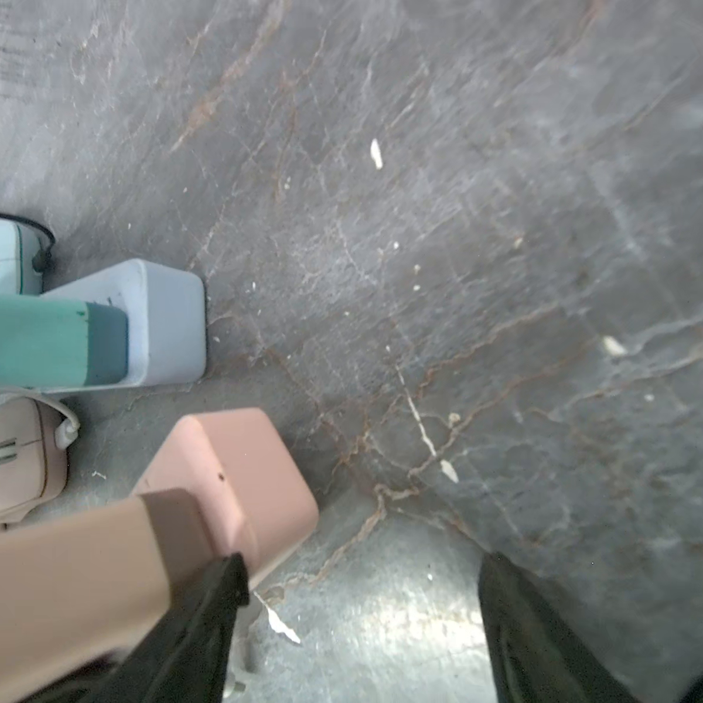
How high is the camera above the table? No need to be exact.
4 in
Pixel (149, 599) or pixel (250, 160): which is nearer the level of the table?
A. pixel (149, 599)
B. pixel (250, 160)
B
